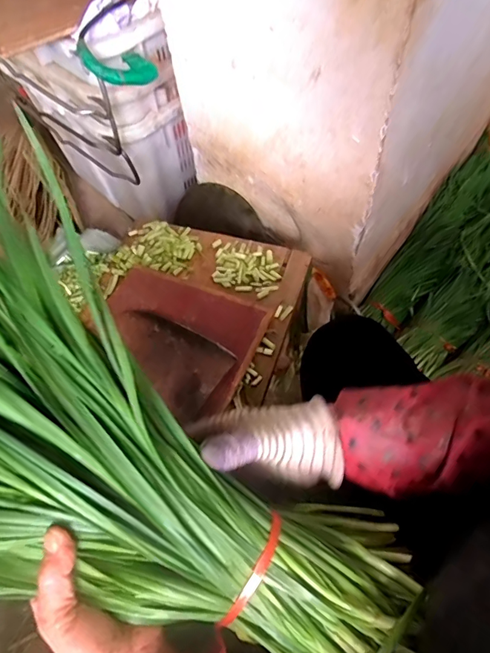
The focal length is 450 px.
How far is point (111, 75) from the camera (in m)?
0.66
